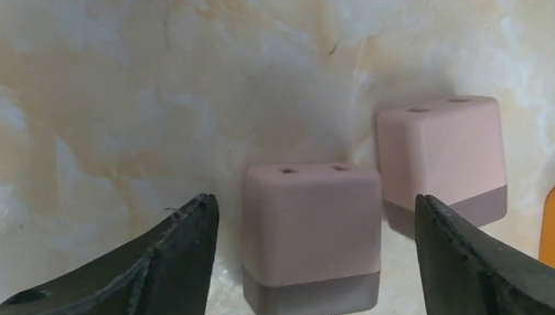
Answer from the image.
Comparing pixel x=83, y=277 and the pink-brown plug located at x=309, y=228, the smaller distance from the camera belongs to pixel x=83, y=277.
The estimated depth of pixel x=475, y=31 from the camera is 7.2 inches.
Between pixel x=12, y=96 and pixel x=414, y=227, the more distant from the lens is pixel x=414, y=227.
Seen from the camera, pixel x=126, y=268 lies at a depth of 3.6 inches.
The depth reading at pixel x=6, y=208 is 5.4 inches.
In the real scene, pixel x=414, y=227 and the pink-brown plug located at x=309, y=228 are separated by 1.6 inches, point to point.
